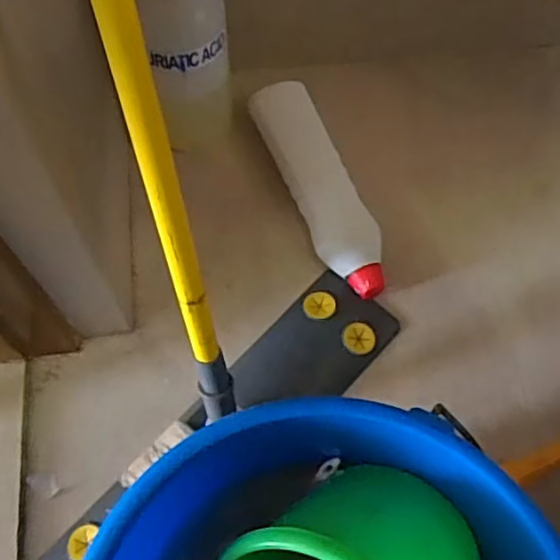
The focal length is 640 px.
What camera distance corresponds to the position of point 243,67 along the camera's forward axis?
2.418ft

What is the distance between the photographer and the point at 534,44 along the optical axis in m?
0.76

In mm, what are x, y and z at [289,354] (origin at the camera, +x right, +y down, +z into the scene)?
(9, 70, 603)

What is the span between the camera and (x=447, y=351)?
2.044ft

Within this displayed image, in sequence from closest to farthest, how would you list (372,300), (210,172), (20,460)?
(20,460) → (372,300) → (210,172)

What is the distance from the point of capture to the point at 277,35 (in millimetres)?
713

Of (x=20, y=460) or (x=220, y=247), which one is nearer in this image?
(x=20, y=460)

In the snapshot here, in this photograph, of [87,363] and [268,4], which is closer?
[87,363]

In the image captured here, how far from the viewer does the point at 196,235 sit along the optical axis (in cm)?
67.8

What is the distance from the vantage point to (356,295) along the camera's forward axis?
639mm

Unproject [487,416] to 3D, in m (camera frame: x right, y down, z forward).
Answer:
(0.192, 0.126, 0.595)

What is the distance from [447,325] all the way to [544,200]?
19.3 cm

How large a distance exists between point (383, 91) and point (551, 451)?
413 mm

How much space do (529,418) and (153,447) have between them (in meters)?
0.35

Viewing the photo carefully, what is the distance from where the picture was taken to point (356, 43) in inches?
29.10

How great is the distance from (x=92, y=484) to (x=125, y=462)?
3.4 centimetres

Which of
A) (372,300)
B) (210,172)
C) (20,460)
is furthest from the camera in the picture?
(210,172)

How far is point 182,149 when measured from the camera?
27.69 inches

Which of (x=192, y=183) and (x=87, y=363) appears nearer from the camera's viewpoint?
(x=87, y=363)

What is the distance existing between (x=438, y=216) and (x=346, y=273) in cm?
13.4

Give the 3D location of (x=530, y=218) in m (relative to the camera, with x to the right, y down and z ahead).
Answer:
(0.267, -0.066, 0.697)

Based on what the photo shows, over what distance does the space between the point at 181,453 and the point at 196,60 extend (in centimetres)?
39.0

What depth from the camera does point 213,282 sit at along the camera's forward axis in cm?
65.0
